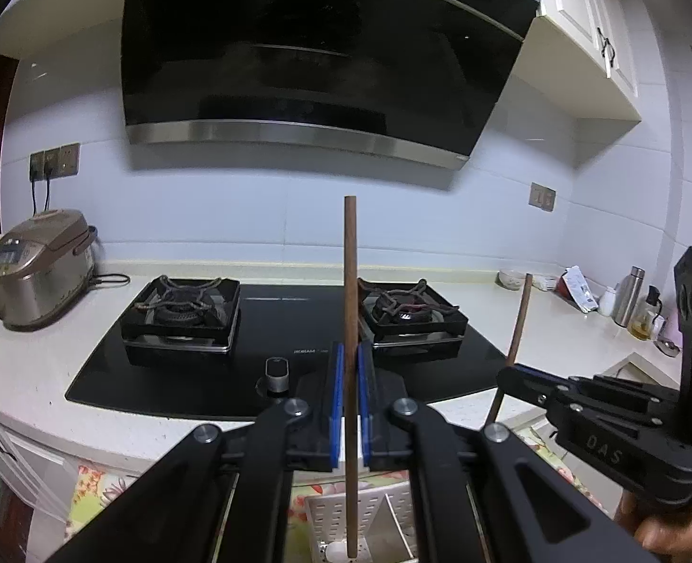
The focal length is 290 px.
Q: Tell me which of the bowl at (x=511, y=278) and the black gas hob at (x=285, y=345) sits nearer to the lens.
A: the black gas hob
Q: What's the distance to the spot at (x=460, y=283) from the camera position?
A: 38.5 in
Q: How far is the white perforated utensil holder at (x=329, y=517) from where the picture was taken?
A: 8.4 in
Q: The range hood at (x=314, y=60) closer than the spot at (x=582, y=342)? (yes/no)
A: yes
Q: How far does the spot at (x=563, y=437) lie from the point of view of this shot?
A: 3.4 in
